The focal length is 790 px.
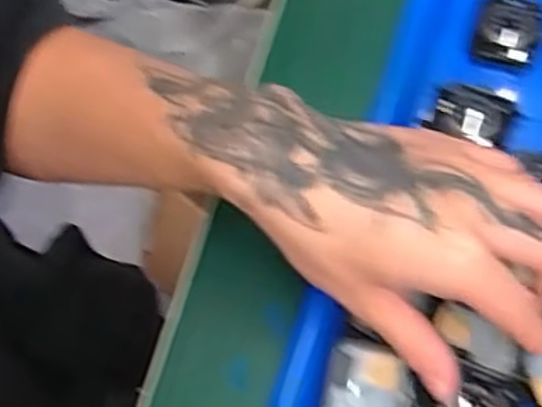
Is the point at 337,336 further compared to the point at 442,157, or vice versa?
the point at 337,336

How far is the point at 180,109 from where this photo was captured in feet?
1.101

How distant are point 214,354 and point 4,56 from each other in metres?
0.170

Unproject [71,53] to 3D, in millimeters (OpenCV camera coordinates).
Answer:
(-95, -71, 383)

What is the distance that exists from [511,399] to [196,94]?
0.190 metres

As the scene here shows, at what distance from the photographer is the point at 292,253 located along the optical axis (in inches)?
12.48

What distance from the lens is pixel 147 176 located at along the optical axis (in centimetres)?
36.3

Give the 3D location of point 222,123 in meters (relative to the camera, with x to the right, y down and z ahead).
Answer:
(-0.019, -0.032, 0.323)

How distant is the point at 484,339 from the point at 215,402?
12.8 cm

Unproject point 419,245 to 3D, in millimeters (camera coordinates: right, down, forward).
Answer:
(56, 16, 299)

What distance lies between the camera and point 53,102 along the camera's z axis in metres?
0.373

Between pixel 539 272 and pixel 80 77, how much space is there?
220 mm

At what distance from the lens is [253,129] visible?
31.8 cm

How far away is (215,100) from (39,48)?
109 millimetres

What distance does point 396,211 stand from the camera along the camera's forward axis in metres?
0.301

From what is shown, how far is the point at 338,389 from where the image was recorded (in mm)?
369

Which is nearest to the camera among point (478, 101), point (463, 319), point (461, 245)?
point (461, 245)

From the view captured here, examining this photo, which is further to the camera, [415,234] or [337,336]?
[337,336]

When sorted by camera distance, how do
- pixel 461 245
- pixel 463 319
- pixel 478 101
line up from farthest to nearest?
1. pixel 478 101
2. pixel 463 319
3. pixel 461 245

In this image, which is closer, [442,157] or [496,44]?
[442,157]

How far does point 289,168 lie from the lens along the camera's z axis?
12.14 inches

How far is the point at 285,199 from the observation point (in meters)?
0.307
